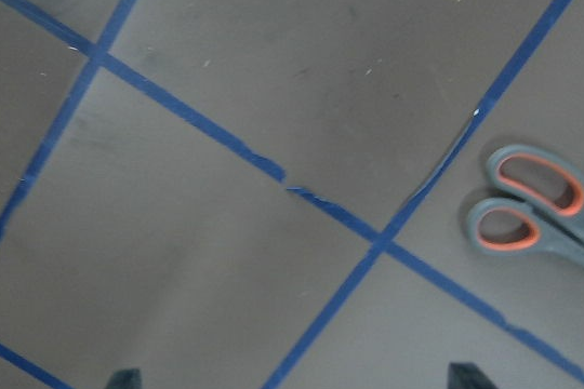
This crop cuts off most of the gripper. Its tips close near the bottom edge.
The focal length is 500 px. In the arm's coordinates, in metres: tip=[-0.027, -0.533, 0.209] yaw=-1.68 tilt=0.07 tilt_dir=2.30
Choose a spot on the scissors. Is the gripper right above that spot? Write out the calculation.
Scissors: at (558, 227)
Where the gripper would land: (286, 234)
Offset right in the picture: about 0.185 m
Offset up in the picture: about 0.005 m
Picture right, in the arm's axes = (cos(yaw), sin(yaw)) = (cos(-1.68), sin(-1.68)) = (-0.109, -0.994)
Picture up, in the arm's axes = (-sin(yaw), cos(yaw)) = (0.994, -0.109)
Move = offset right * picture right + offset up * picture up = 0.185 * (-0.109, -0.994) + 0.005 * (0.994, -0.109) = (-0.015, -0.184) m
Goal = tip + move = (-0.027, -0.533) + (-0.015, -0.184) = (-0.042, -0.717) m
Length of the move = sqrt((-0.015)^2 + (-0.184)^2) = 0.185 m
Lined up (within 0.02 m)? 0.185 >= 0.02, so no
